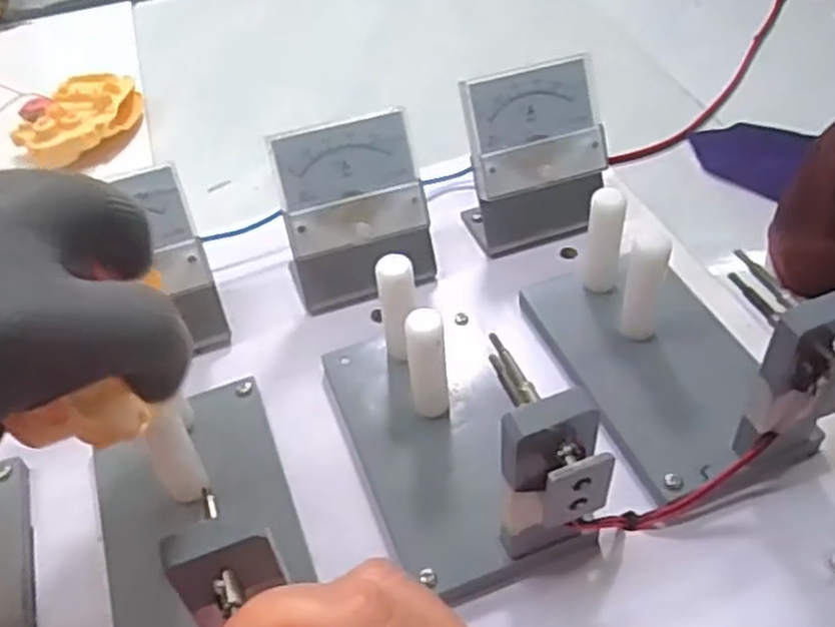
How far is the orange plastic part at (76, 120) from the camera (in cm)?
59.9
